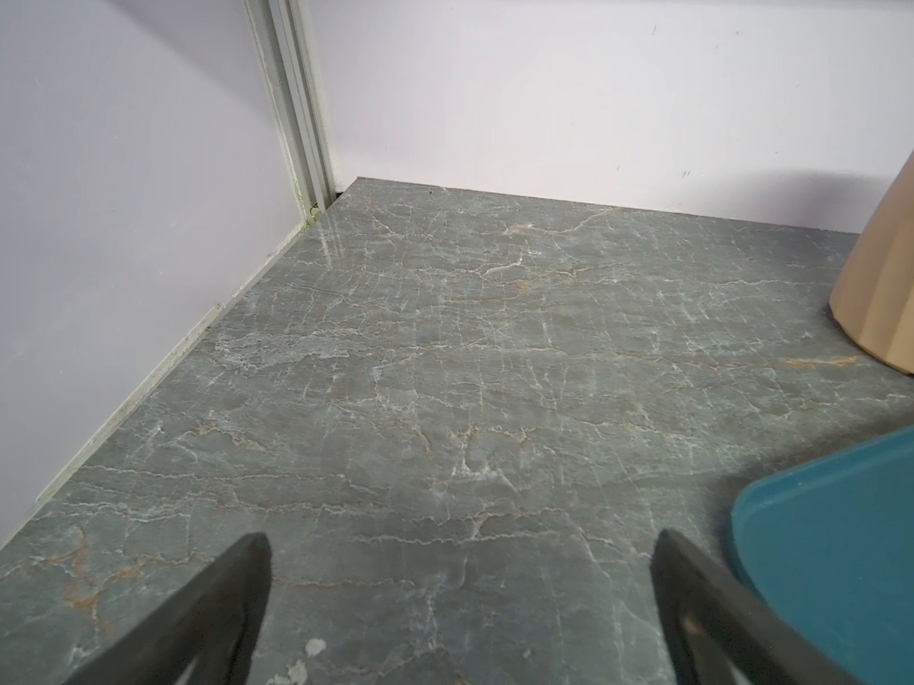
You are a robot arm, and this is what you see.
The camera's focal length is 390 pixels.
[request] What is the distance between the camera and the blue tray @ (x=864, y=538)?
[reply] approximately 17.7 centimetres
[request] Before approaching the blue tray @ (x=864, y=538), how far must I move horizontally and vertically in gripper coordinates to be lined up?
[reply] 19.0 centimetres to the right / 6.9 centimetres down
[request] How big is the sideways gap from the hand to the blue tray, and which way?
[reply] 19.0 centimetres to the right
